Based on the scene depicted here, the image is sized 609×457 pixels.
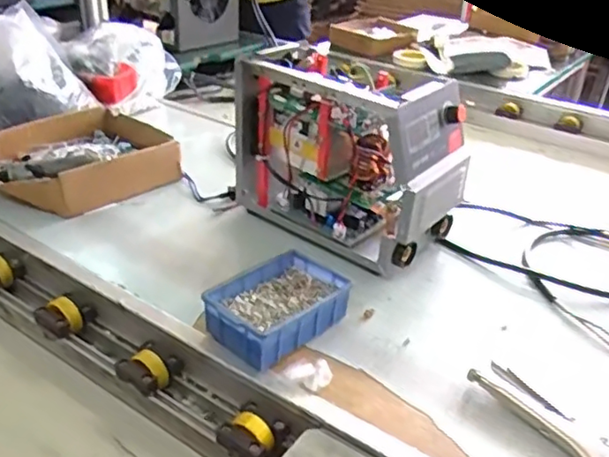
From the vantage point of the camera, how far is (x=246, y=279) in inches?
26.44

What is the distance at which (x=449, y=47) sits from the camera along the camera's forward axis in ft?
5.318

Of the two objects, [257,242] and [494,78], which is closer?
[257,242]

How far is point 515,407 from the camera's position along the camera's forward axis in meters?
0.578

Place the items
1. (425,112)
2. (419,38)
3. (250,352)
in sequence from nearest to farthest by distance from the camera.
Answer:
(250,352) < (425,112) < (419,38)

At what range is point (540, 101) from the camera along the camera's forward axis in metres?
1.496

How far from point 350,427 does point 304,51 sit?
522mm

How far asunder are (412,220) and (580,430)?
27.7 centimetres

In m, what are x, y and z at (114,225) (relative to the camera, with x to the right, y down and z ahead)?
(-0.279, -0.005, 0.880)

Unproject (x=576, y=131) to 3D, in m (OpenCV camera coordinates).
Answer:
(0.640, -0.227, 1.411)

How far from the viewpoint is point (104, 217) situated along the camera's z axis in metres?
0.887

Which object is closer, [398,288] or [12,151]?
[398,288]

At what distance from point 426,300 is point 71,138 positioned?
0.683m

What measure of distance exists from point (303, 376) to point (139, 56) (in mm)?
820

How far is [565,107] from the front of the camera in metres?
1.463

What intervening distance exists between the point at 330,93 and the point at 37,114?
1.787ft

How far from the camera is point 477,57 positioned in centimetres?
159.2

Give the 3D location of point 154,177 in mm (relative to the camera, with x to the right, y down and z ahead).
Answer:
(-238, -80, 949)

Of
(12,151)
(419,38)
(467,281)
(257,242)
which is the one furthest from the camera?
(419,38)

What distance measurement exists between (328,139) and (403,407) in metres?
0.339

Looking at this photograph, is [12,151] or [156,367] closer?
[156,367]

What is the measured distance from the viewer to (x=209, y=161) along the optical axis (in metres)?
1.489

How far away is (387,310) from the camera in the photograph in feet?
2.340
